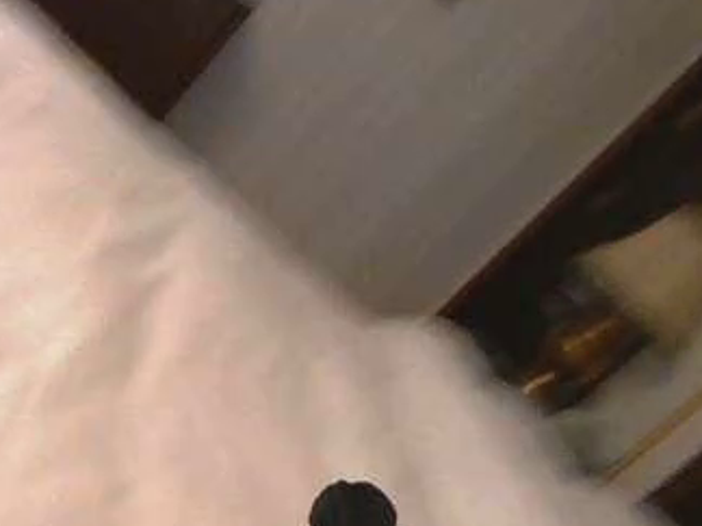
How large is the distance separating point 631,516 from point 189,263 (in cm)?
143.0

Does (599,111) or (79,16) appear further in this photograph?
(599,111)

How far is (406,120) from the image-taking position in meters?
3.608

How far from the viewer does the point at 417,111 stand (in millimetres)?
3606

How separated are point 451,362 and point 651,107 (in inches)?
94.54

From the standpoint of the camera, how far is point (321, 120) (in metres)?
3.552

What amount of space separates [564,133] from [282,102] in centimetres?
120.7

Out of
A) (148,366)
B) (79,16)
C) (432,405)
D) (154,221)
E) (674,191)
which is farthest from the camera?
(674,191)

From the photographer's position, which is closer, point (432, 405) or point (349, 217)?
point (432, 405)

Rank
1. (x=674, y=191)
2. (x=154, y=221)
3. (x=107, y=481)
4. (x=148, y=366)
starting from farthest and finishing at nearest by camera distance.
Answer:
(x=674, y=191), (x=154, y=221), (x=148, y=366), (x=107, y=481)

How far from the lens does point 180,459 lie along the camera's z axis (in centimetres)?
76.6

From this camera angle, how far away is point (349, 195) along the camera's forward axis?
368.8cm

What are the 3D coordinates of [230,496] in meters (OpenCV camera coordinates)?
(-0.112, 0.219, 0.777)

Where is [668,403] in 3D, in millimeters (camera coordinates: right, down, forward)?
(947, 423, 2539)

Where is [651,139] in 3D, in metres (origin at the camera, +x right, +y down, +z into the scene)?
(1.239, -0.499, 3.641)

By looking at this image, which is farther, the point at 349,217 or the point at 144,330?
the point at 349,217

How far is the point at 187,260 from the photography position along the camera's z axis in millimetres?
1185

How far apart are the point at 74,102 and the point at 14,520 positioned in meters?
0.949

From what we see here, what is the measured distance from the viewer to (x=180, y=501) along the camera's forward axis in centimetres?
71.0

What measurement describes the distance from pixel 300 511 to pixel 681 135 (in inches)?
122.16

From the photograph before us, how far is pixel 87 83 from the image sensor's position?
1.511 metres

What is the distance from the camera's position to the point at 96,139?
128.9 cm

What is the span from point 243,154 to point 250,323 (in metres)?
2.440
